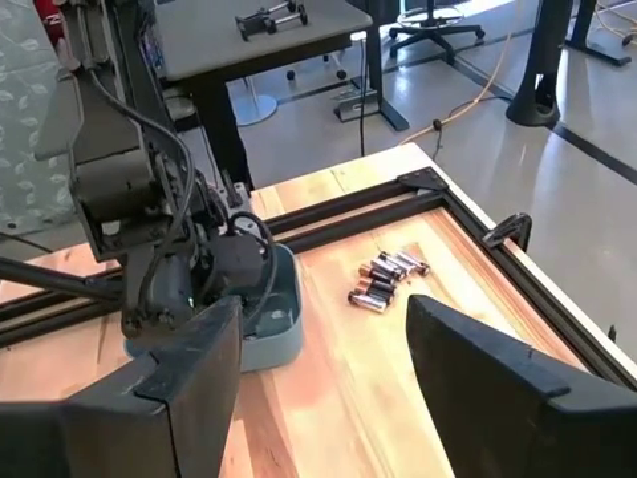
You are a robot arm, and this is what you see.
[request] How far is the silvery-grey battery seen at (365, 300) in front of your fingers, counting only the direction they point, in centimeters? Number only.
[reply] 38.6
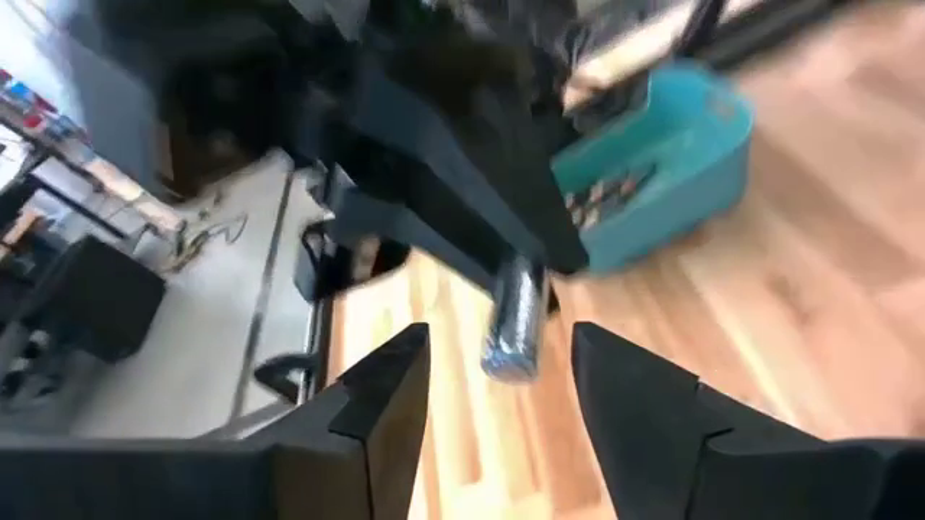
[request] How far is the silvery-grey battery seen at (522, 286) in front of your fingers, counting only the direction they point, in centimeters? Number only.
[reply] 1.6
